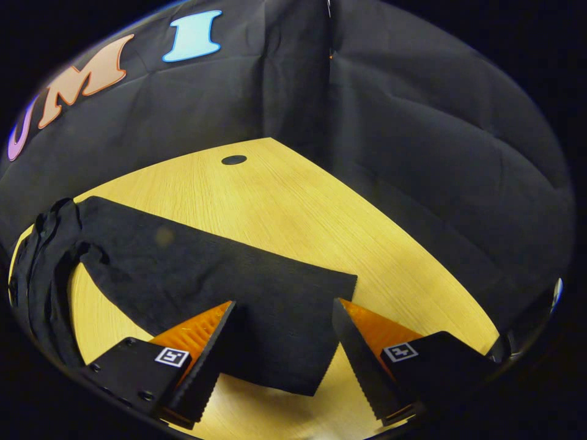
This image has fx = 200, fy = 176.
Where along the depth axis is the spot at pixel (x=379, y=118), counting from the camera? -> 57.0cm.
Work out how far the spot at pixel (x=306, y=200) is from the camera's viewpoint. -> 28.2cm.
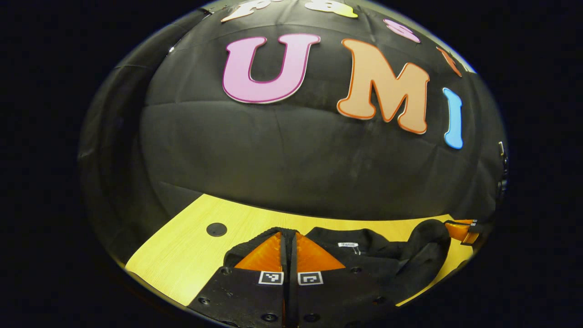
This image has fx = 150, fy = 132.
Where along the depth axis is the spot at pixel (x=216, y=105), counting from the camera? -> 34.4cm.
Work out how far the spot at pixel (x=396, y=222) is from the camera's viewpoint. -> 37.7cm.
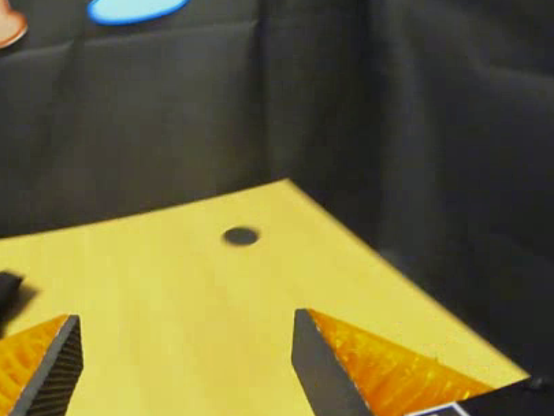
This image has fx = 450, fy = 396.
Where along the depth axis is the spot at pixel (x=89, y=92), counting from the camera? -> 67.1cm.
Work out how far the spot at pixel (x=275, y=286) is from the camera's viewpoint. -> 54.8cm.
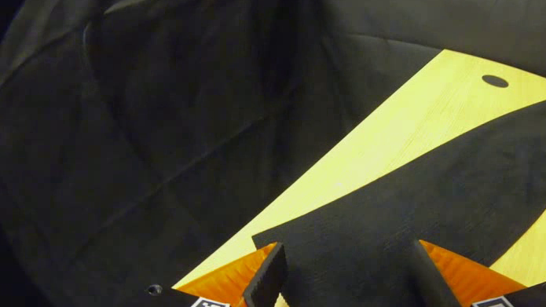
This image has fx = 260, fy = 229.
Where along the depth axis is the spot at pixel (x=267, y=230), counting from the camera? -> 18.1cm.
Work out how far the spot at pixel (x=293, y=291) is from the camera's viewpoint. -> 13.5cm.
